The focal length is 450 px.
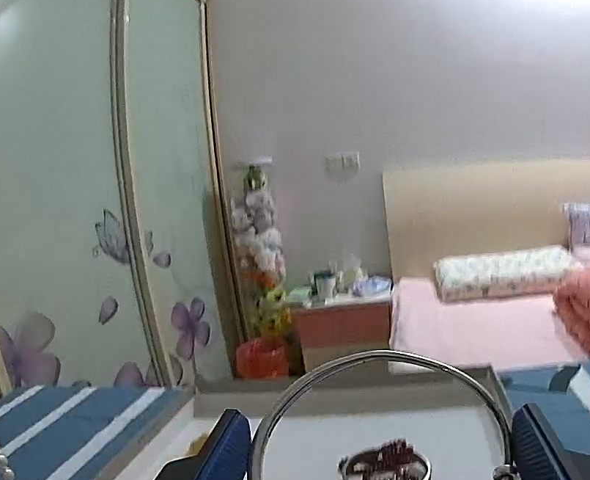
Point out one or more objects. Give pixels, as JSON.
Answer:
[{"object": "silver bangle", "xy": [310, 393]}]

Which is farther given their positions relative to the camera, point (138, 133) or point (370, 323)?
point (370, 323)

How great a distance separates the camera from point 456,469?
0.297m

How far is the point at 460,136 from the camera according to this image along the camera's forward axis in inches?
85.23

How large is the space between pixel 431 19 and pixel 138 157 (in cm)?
160.9

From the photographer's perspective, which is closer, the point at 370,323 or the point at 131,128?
the point at 131,128

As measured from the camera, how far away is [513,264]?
1.850 m

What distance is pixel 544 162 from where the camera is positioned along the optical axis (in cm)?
200.9

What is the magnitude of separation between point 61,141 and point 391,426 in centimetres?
137.8

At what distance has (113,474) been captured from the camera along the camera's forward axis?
323 mm

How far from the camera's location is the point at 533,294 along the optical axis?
1673 mm

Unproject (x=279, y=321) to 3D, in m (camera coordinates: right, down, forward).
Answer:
(-0.080, 0.398, 2.235)

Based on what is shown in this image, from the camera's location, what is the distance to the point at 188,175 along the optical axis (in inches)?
85.60

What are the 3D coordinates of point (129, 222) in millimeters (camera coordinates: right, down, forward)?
(-641, -81, 1667)

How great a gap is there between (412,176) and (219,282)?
112.7cm

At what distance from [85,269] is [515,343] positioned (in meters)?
1.409

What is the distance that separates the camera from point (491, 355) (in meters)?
1.200
